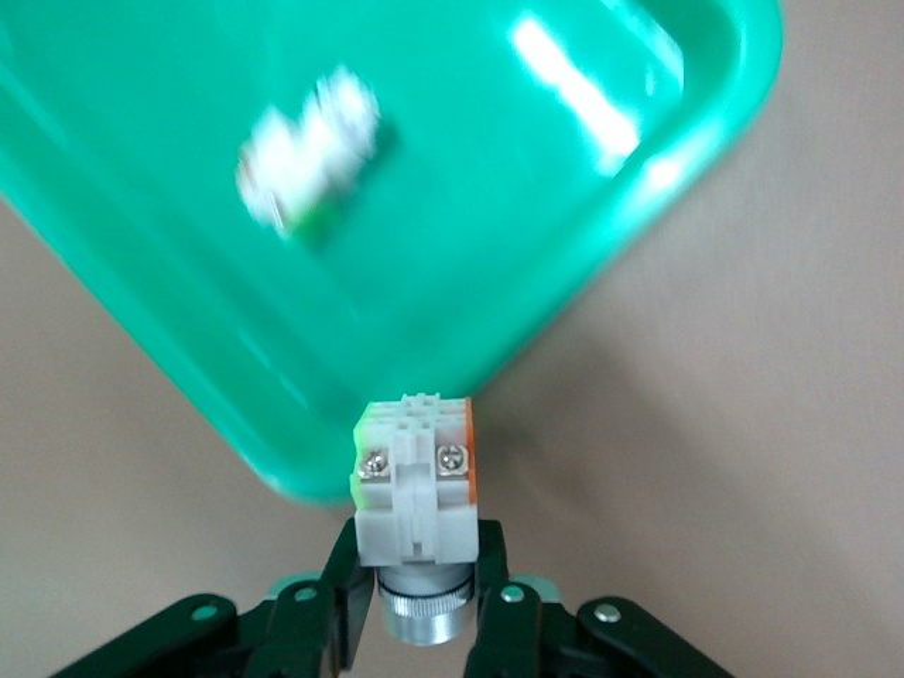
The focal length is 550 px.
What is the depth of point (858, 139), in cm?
19.1
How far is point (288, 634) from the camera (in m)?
0.101
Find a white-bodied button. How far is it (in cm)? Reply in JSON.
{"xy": [413, 488], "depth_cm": 12.6}
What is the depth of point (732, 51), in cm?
17.3
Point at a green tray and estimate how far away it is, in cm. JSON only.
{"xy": [592, 253], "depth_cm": 19.2}
